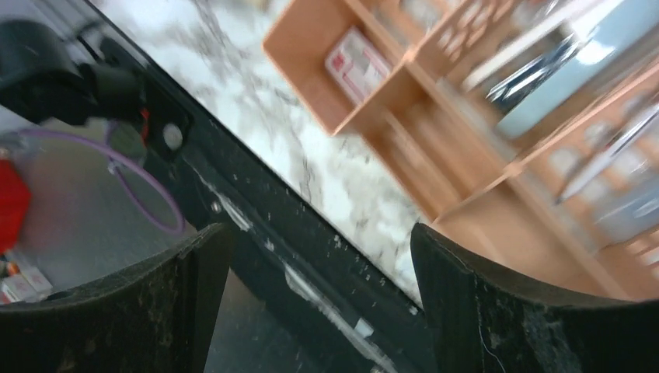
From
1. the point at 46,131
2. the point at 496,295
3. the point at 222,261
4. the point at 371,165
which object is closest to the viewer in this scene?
the point at 496,295

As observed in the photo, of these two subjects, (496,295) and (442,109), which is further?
(442,109)

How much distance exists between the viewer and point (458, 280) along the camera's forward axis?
93 millimetres

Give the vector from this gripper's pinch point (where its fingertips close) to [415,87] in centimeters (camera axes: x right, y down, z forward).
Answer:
(6.3, -8.8, 8.1)

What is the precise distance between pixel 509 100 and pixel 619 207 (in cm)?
9.8

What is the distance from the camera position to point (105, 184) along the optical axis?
0.48 meters

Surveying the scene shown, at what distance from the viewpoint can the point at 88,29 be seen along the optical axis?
17.91 inches

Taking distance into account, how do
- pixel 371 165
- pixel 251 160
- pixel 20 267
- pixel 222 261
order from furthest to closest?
pixel 20 267
pixel 251 160
pixel 371 165
pixel 222 261

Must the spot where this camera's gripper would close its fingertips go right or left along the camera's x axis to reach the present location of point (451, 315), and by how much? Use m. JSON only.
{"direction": "right", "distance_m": 0.041}

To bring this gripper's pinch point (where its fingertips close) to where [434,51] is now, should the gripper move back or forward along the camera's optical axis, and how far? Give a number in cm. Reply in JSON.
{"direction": "forward", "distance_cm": 4.5}

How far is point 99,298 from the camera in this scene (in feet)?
0.23

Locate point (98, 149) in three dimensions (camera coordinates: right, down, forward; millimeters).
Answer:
(-336, -56, 480)

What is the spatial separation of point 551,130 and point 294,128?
8.25 inches

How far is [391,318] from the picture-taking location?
11.80 inches

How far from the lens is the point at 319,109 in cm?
22.7

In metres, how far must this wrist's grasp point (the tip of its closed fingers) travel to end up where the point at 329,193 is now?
0.17

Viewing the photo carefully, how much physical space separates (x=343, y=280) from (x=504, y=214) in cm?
15.2

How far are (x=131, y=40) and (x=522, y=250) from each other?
1.600 feet

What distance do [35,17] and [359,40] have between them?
55.2cm

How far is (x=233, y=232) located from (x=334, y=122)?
20.4 cm

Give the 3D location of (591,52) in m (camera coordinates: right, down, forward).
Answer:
(0.154, -0.081, 0.197)

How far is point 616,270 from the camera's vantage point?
220mm

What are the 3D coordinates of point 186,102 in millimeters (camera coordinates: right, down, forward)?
(-169, -99, 389)

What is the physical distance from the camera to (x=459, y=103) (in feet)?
0.83

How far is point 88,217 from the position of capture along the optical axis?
516mm

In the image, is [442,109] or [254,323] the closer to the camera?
[442,109]

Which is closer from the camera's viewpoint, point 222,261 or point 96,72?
point 222,261
